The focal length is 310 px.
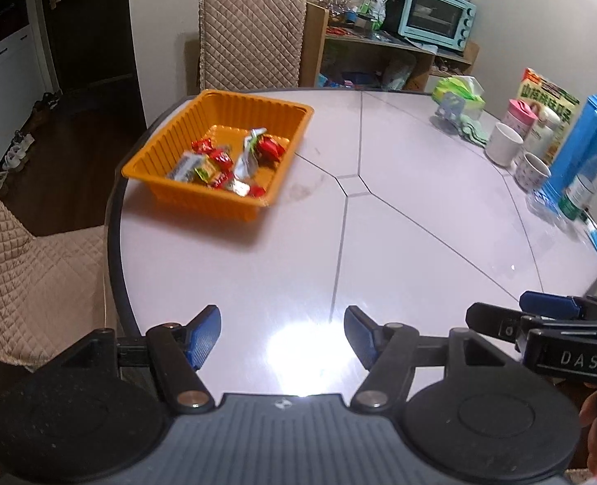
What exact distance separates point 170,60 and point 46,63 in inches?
77.37

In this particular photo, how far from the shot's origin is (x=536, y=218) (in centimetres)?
52.9

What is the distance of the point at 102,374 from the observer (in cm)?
5.9

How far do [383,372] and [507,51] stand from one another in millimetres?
1659

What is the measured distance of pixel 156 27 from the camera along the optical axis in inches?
40.29

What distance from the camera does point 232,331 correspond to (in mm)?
321

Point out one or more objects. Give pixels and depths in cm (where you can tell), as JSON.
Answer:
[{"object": "orange ribbed tray", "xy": [159, 157], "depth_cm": 41.6}, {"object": "snack box", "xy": [549, 96]}, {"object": "blue carton", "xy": [590, 140]}]

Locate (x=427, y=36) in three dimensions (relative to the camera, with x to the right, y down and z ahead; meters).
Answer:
(0.644, -0.991, 1.140)

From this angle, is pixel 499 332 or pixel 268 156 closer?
pixel 499 332

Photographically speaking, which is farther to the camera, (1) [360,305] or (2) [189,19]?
(2) [189,19]

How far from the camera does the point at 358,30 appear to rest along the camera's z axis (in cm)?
105.9

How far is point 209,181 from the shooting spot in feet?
1.43

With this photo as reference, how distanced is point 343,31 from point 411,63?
1.454ft

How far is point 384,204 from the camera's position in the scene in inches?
18.72

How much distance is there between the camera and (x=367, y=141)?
1.926 ft

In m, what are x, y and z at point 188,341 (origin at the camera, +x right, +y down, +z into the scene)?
(-0.038, 0.035, 0.099)

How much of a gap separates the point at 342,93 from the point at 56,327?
94.4 cm

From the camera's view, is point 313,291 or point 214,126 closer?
point 313,291
